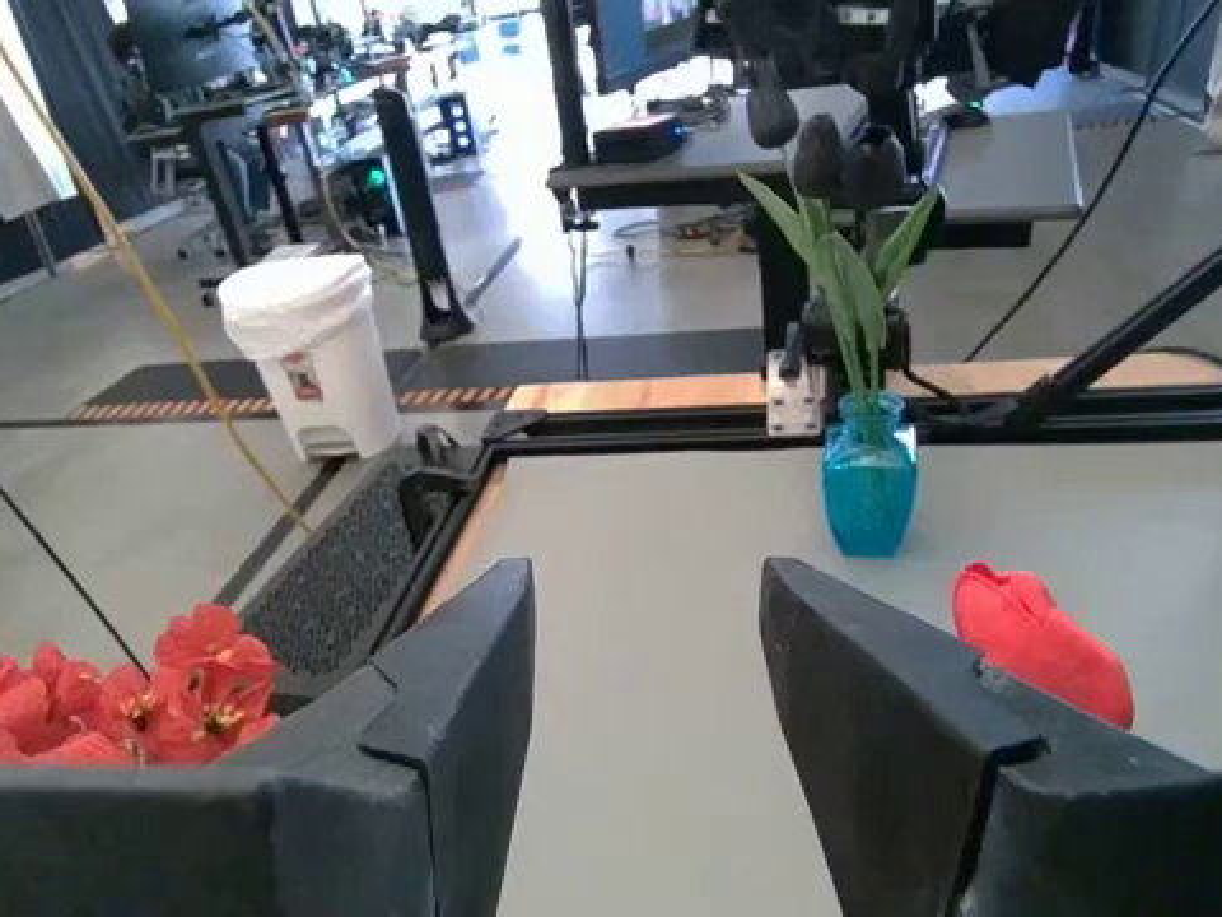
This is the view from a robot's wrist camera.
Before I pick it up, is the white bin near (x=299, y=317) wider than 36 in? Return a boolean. false
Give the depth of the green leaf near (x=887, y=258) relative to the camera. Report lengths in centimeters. 58.3 cm
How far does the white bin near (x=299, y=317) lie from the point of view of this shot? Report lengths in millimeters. 2346 mm
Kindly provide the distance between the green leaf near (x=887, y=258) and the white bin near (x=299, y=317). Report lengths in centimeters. 204.9 cm
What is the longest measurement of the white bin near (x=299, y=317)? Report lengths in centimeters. 61.6 cm
